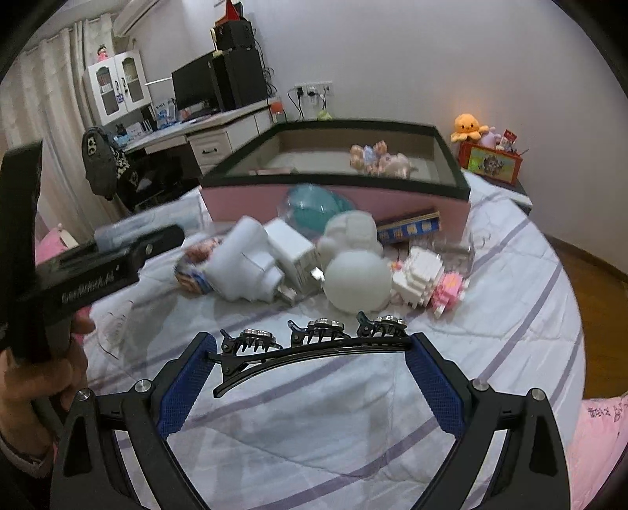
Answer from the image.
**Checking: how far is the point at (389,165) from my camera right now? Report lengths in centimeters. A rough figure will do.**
25 centimeters

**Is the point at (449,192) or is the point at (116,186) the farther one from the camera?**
the point at (116,186)

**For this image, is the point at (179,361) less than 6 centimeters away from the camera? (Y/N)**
N

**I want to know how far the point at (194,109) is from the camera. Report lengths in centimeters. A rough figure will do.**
145 centimeters

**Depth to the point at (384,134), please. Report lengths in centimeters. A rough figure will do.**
34 centimeters

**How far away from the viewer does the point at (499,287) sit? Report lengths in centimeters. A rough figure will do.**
16 centimeters

